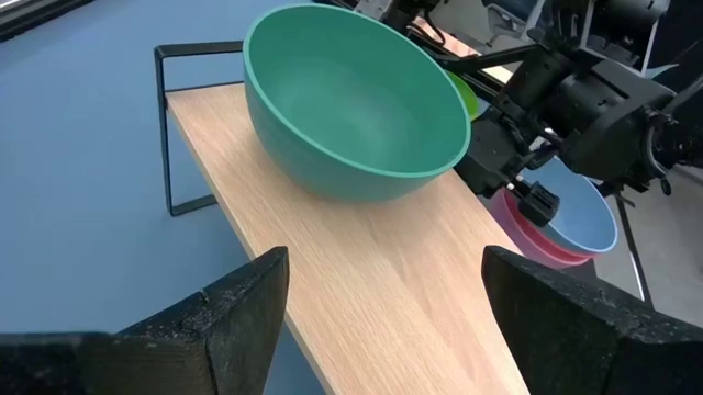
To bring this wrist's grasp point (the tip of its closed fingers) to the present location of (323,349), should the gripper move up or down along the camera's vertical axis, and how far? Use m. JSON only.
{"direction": "down", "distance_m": 0.062}

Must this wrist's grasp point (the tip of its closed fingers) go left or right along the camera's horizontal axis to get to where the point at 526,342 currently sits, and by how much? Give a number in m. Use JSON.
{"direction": "right", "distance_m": 0.031}

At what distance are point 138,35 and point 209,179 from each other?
0.36 metres

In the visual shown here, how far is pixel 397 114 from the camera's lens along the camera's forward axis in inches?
11.27

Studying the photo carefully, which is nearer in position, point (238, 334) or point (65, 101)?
point (238, 334)

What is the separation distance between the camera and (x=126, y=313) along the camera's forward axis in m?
0.29

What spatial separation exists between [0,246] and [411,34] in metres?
0.68

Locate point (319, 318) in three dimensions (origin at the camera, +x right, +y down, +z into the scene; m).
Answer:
(-0.020, 0.067, 0.202)

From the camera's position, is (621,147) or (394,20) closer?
(621,147)

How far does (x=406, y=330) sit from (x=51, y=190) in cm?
33.5

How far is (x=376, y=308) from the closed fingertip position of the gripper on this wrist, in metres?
0.12

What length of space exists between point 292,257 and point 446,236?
12.4 centimetres

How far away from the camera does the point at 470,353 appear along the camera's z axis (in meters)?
0.23

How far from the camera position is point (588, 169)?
27.2cm

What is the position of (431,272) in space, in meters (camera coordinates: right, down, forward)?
(0.054, 0.050, 0.251)

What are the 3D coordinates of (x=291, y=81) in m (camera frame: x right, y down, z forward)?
(-0.047, -0.088, 0.261)

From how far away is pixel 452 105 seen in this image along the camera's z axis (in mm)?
256

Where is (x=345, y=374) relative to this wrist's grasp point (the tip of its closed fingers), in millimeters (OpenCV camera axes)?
(-15, 75, 81)

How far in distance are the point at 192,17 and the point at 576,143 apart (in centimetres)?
52.4

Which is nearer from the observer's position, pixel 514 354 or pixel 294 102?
pixel 514 354

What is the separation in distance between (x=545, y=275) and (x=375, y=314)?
148mm

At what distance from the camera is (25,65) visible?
372 millimetres

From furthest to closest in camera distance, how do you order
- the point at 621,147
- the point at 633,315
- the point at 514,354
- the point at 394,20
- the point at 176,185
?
the point at 394,20 → the point at 176,185 → the point at 621,147 → the point at 514,354 → the point at 633,315

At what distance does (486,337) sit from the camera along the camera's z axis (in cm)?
24.0

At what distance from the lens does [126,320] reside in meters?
0.29

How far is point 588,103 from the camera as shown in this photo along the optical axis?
0.885 ft

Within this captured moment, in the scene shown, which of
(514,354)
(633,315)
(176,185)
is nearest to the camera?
(633,315)
